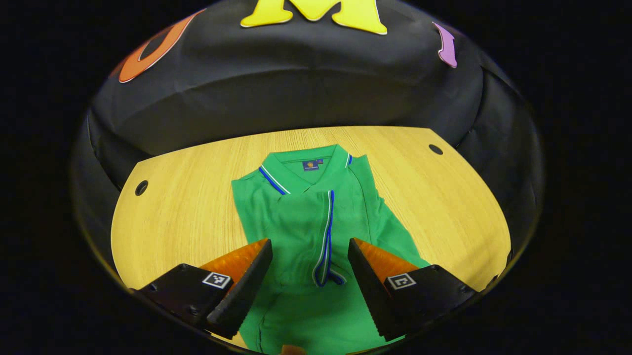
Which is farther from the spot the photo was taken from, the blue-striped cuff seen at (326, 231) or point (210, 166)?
point (210, 166)
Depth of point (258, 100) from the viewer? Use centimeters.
It's 27.5 cm away.
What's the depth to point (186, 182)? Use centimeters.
25.2 cm, roughly.
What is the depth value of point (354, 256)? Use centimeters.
Maybe 12.1 cm.
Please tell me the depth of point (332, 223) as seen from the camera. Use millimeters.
Roughly 207 mm.
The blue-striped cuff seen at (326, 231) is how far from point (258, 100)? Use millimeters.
Roughly 306 mm.
